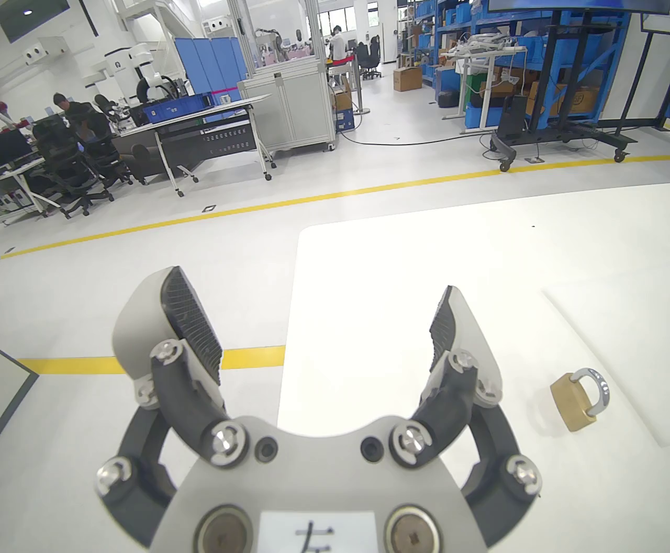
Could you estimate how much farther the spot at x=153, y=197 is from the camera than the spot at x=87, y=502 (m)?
2.09

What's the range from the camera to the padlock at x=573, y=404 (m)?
0.21

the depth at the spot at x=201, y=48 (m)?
5.34

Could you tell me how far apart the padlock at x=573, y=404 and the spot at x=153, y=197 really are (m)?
3.74

